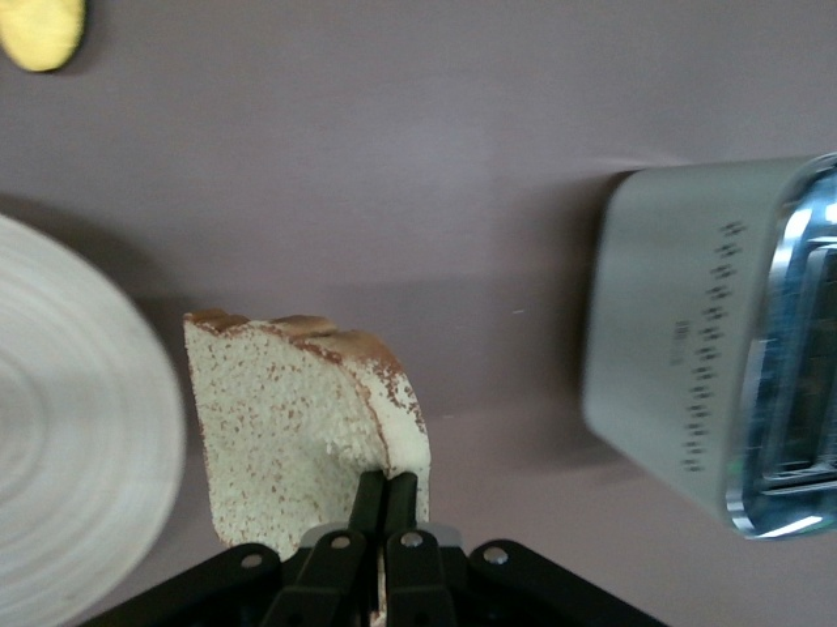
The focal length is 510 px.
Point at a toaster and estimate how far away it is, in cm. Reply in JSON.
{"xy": [692, 378], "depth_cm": 33.4}
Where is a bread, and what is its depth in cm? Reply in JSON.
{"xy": [288, 419], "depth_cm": 17.5}
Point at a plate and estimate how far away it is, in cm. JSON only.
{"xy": [64, 430], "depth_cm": 33.5}
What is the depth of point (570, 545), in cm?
51.2
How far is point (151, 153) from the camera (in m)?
0.328
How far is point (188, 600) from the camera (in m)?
0.096
